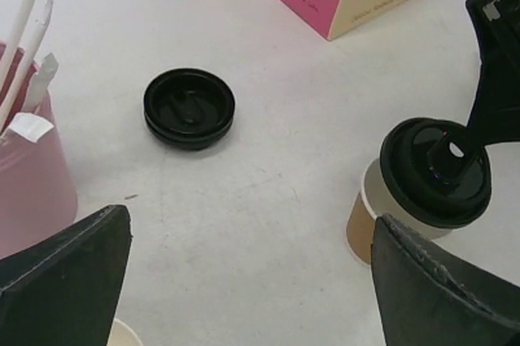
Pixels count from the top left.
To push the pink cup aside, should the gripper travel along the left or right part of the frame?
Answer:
left
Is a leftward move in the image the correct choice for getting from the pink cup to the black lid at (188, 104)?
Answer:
no
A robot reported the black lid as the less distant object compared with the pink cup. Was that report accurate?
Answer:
no
